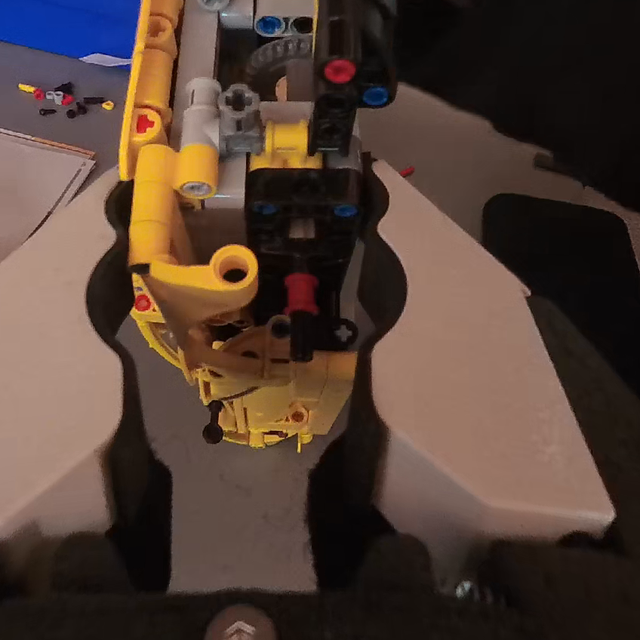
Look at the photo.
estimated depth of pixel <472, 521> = 2.8in
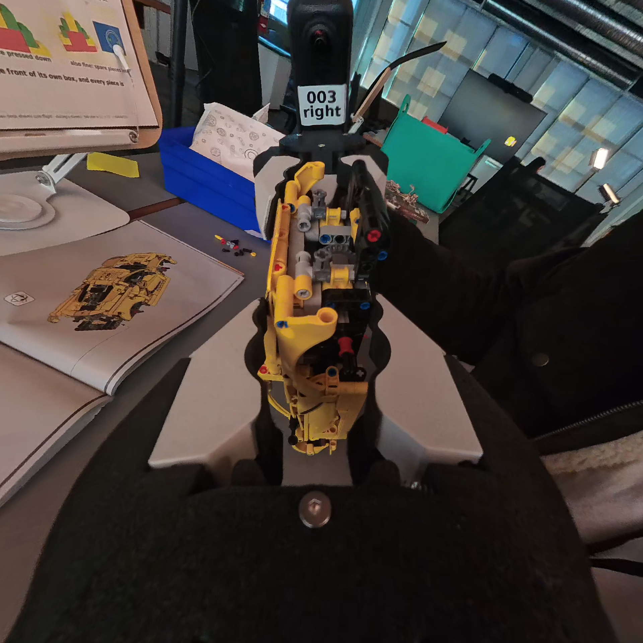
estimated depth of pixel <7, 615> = 6.4in
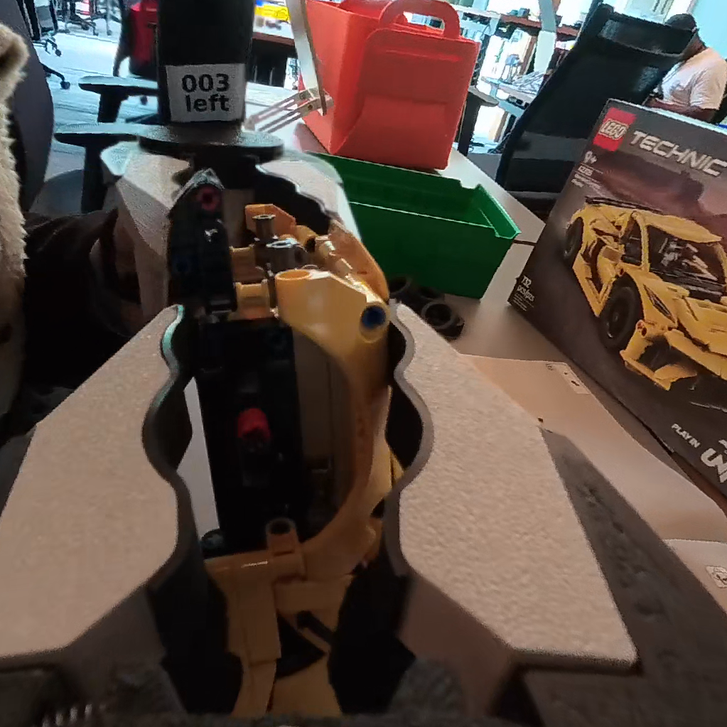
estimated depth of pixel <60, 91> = 137.4in
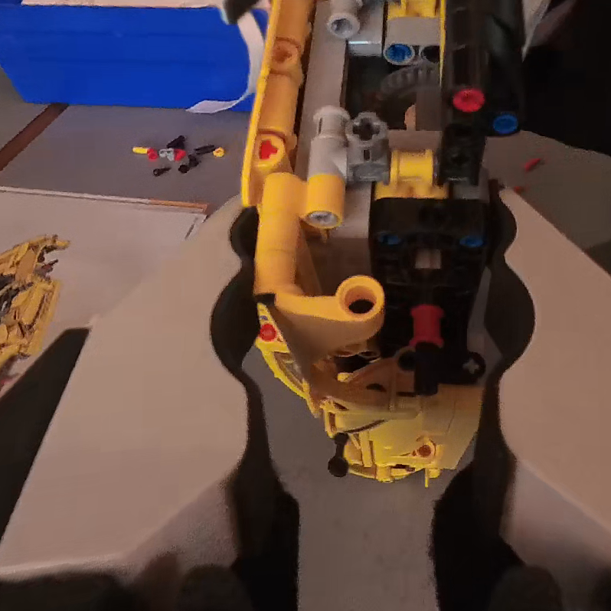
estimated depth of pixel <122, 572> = 2.6in
